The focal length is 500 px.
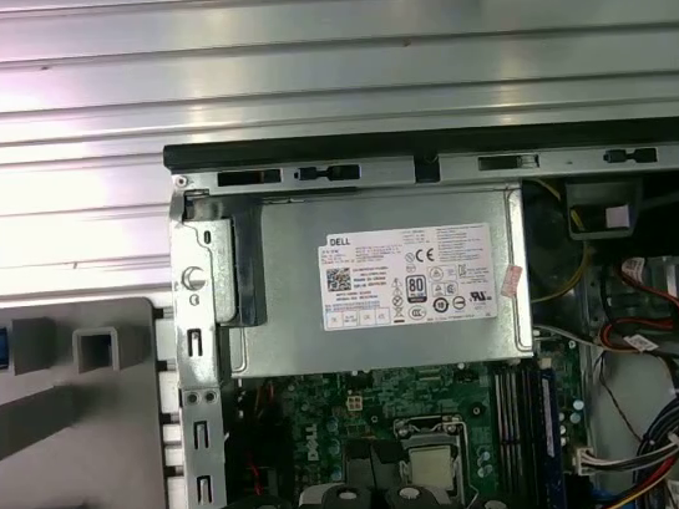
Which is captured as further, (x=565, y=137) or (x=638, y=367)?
(x=638, y=367)

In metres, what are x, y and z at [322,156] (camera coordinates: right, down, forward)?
(-0.007, -0.042, 0.211)

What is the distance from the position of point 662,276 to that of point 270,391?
0.264 metres

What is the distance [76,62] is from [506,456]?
0.441 metres

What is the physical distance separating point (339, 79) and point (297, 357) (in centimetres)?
25.1

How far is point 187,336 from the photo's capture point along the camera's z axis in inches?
7.98

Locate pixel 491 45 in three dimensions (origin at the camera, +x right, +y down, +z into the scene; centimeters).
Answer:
(11.9, -16.4, 39.2)

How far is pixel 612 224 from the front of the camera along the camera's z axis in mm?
230

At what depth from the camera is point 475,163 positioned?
0.215 meters

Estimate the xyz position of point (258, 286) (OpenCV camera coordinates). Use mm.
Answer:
(-35, 14, 214)

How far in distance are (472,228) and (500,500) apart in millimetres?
136

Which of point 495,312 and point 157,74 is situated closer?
point 495,312

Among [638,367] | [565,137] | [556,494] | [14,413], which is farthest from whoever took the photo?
[638,367]

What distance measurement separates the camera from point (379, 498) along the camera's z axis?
11.0 cm

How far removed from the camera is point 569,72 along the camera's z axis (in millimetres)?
392

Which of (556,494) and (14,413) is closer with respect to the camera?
(14,413)

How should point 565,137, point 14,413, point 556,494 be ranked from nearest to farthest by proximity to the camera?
1. point 565,137
2. point 14,413
3. point 556,494

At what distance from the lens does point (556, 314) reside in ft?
1.199

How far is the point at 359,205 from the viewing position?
0.221m

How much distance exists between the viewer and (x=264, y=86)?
15.25 inches

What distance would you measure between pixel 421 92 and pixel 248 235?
0.772ft

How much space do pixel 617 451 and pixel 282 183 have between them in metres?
0.325

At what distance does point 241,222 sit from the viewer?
8.32 inches
